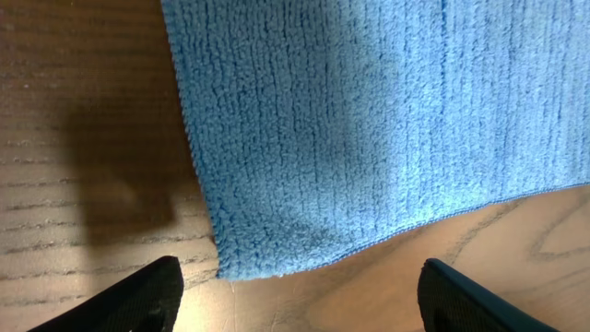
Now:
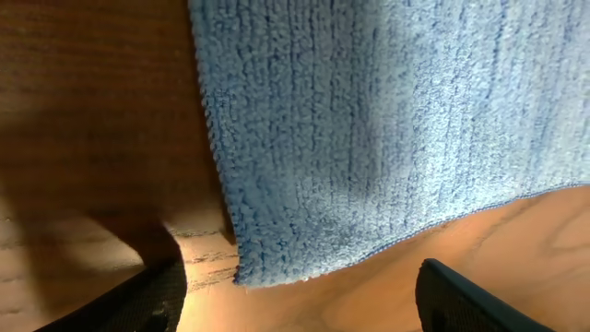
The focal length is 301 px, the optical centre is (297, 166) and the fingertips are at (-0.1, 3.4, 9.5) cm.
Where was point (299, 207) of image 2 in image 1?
[272, 214]
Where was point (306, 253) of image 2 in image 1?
[278, 251]
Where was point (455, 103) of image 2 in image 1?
[411, 120]
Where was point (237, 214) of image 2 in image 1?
[215, 217]
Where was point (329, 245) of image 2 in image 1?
[300, 246]
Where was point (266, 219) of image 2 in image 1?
[241, 221]
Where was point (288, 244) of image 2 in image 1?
[261, 243]
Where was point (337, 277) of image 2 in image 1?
[316, 278]
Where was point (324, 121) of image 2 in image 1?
[289, 140]
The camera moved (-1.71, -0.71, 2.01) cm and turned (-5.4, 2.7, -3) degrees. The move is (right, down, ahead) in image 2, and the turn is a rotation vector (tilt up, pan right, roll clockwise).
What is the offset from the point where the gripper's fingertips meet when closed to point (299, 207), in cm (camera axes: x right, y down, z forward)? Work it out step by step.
Match in image 1: (272, 214)
Lens distortion: small
With the camera's turn undone = (272, 214) rotated by (5.4, -2.7, 3) degrees = (256, 184)
Parallax in x = 256 - 299 = -43 px
Pixels from centre = 256 - 297 = -41 px
Depth = (focal length * move right - pixels from centre * move ahead) / parallax = (301 * (-1.71) - (-41) * 2.01) / (-43) = (-514.71 - (-82.41)) / (-43) = -432.3 / (-43) = 10.1 cm
Right of the camera = (x - centre x) * depth / focal length = (299 - 297) * 10.1 / 301 = 0.1 cm
Down from the camera = (y - centre y) * depth / focal length = (207 - 166) * 10.1 / 301 = 1.4 cm
Offset = (right, down, depth) - fingertips = (0.1, 1.4, 10.1) - (-0.1, 3.4, 9.5) = (0.2, -2.0, 0.6) cm
Between the fingers? maybe
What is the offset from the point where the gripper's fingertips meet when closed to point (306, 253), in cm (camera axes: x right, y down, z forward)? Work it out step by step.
Match in image 1: (278, 251)
Lens distortion: small
With the camera's turn undone = (278, 251) rotated by (5.4, -2.7, 3) degrees = (261, 220)
Parallax in x = 261 - 306 = -45 px
Pixels from centre = 261 - 297 = -36 px
Depth = (focal length * move right - pixels from centre * move ahead) / parallax = (301 * (-1.71) - (-36) * 2.01) / (-45) = (-514.71 - (-72.36)) / (-45) = -442.35 / (-45) = 9.8 cm
Right of the camera = (x - centre x) * depth / focal length = (306 - 297) * 9.8 / 301 = 0.3 cm
Down from the camera = (y - centre y) * depth / focal length = (253 - 166) * 9.8 / 301 = 2.8 cm
Offset = (right, down, depth) - fingertips = (0.3, 2.8, 9.8) - (-0.1, 3.4, 9.5) = (0.4, -0.6, 0.3) cm
Between the fingers? maybe
